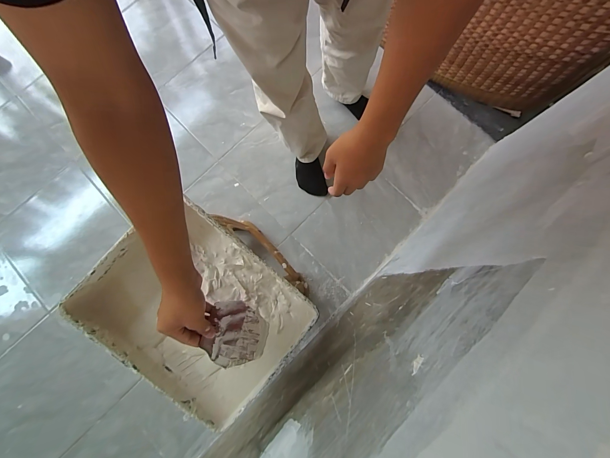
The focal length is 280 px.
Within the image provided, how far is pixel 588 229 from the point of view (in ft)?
0.87

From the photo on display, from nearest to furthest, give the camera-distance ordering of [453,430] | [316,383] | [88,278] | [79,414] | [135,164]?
[453,430]
[135,164]
[88,278]
[316,383]
[79,414]

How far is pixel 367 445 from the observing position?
10.38 inches

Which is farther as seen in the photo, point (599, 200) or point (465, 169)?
point (465, 169)

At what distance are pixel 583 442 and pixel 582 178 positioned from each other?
0.34 metres

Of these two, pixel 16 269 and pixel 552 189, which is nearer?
pixel 552 189

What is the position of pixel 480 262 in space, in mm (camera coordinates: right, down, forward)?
(248, 46, 389)

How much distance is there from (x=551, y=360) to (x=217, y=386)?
493 mm

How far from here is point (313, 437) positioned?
0.36 m

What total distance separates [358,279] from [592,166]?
0.69 m

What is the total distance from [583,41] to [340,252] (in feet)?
2.89

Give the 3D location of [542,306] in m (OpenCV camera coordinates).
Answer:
(0.199, 0.065, 0.231)

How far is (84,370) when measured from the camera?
0.90m

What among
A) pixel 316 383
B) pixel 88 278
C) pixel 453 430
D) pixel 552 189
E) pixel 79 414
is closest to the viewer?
pixel 453 430

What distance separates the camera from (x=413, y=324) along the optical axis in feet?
1.31

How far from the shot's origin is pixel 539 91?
2.943 feet

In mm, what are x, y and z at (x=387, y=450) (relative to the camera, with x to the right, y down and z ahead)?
(72, 193, 241)

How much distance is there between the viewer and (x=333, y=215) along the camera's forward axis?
100.5 cm

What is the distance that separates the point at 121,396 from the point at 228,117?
3.394ft

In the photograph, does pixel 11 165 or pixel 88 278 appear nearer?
pixel 88 278

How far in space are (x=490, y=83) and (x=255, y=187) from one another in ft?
2.94

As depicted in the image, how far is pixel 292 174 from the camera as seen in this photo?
1.04 m

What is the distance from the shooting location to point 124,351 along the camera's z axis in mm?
468
